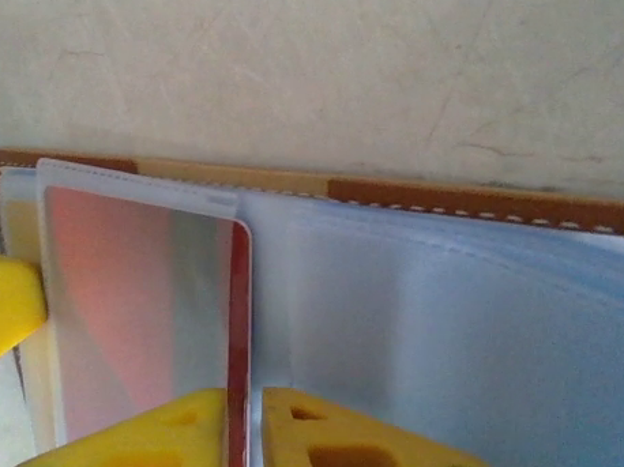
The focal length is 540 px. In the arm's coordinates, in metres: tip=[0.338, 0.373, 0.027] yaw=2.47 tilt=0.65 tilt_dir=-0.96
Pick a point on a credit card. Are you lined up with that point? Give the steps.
Credit card: pixel (146, 296)
Spot straight below the gripper: (275, 388)
Gap right in the image ≈ -0.033 m
Gap up in the image ≈ 0.011 m
Image right, in the arm's axes = (cos(yaw), sin(yaw)) = (cos(2.47), sin(2.47)) = (-0.783, 0.622)
Image up, in the arm's axes = (-sin(yaw), cos(yaw)) = (-0.622, -0.783)
Move = gap right · image right + gap up · image up = -0.033 · (-0.783, 0.622) + 0.011 · (-0.622, -0.783) = (0.019, -0.029) m
Target = tip + move = (0.338, 0.373) + (0.019, -0.029) = (0.357, 0.344) m
Length of the move = √(0.019² + (-0.029)²) = 0.035 m
Lined up (within 0.02 m)? 0.035 ≥ 0.02, so no
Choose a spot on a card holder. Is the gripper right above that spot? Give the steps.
Card holder: pixel (459, 194)
Spot straight below the gripper: (275, 388)
Gap right in the image ≈ 0.029 m
Gap up in the image ≈ 0.042 m
Image right, in the arm's axes = (cos(yaw), sin(yaw)) = (cos(2.47), sin(2.47)) = (-0.783, 0.622)
Image up, in the arm's axes = (-sin(yaw), cos(yaw)) = (-0.622, -0.783)
Move = gap right · image right + gap up · image up = 0.029 · (-0.783, 0.622) + 0.042 · (-0.622, -0.783) = (-0.049, -0.015) m
Target = tip + move = (0.338, 0.373) + (-0.049, -0.015) = (0.289, 0.358) m
Length of the move = √((-0.049)² + (-0.015)²) = 0.051 m
Lined up (within 0.02 m)? 0.051 ≥ 0.02, so no
